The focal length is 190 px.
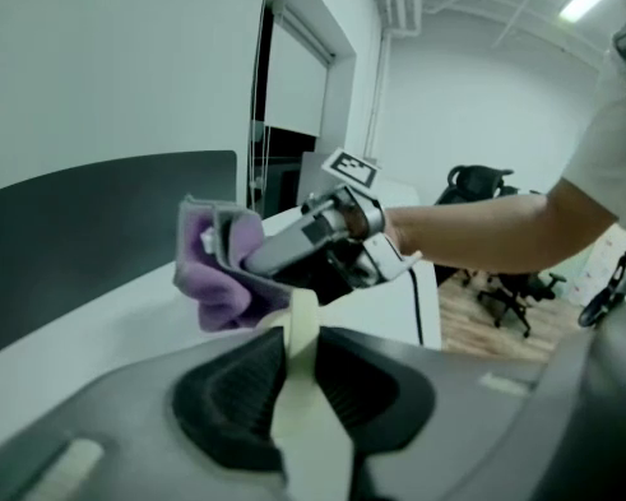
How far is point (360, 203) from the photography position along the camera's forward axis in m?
0.18

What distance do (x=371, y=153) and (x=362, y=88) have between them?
111.1 cm

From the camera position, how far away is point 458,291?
1928 millimetres

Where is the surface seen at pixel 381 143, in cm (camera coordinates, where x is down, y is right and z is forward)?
(-149.9, 100.9, 245.6)

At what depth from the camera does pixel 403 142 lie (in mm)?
2335

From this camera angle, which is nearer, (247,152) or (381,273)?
(381,273)

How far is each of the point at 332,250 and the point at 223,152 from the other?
404 millimetres

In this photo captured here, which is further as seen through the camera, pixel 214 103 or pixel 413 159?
pixel 413 159

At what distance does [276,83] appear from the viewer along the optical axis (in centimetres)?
78.1

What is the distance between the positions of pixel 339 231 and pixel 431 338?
33.5cm

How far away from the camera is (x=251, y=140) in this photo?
746mm

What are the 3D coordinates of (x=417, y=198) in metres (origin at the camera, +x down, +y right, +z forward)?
(-0.501, 1.046, 1.778)

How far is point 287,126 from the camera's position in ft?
3.32

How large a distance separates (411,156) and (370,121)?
73.8cm

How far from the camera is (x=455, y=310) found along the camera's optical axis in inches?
64.90

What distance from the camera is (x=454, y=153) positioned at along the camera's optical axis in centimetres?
213.5

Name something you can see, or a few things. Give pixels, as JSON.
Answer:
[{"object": "cloth", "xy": [214, 265]}, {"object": "container", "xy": [279, 320]}]

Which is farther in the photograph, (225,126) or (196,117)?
(225,126)
